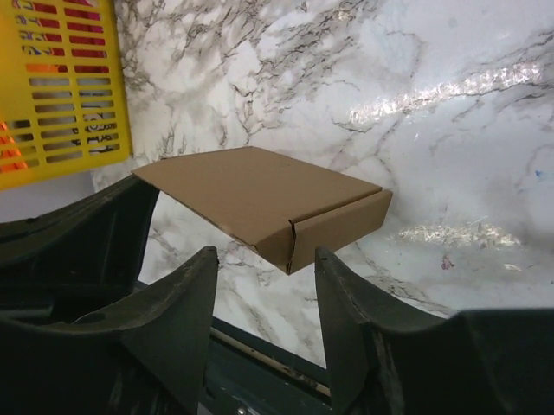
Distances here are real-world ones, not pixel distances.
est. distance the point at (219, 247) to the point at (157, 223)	16 centimetres
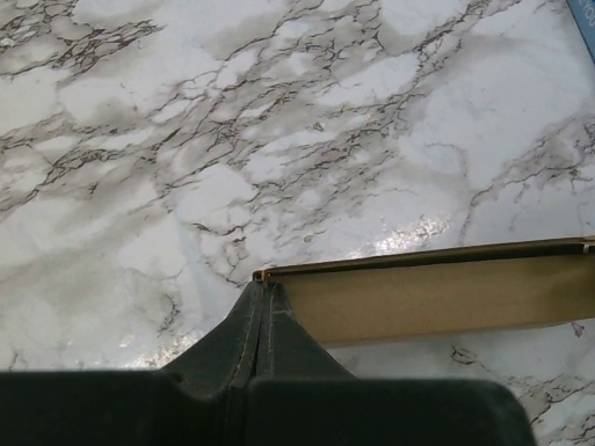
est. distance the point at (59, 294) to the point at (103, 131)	10 centimetres
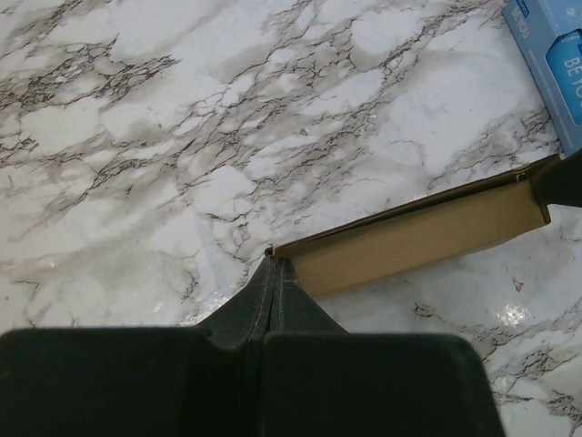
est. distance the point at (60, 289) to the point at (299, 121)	20 centimetres
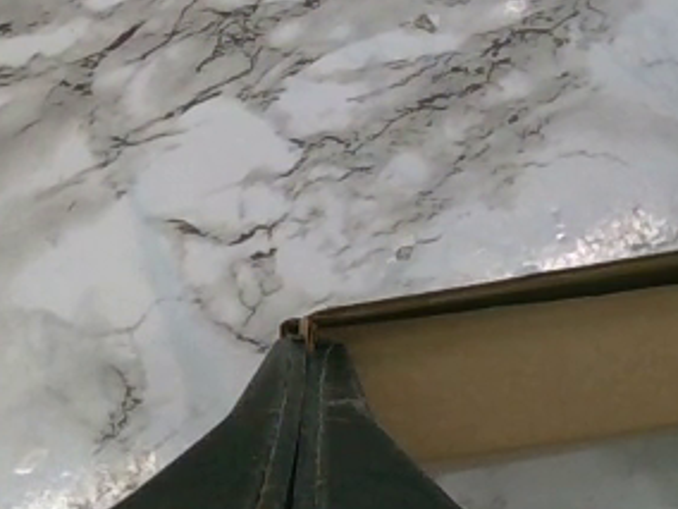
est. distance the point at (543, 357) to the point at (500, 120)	12 centimetres
